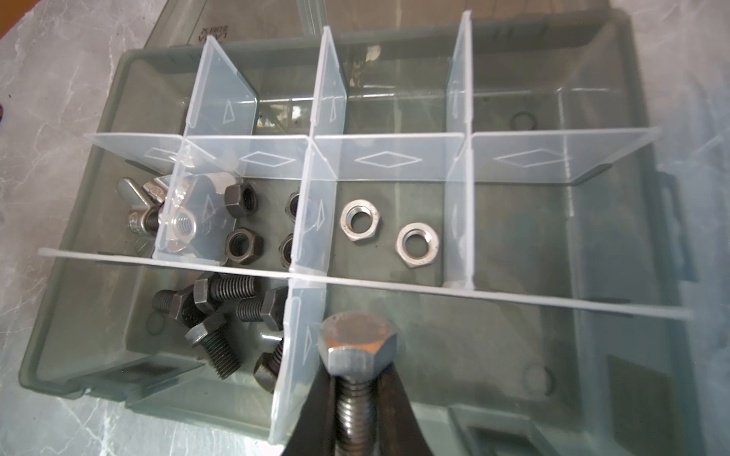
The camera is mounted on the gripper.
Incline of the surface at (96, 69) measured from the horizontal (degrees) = 0
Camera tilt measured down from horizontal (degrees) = 75
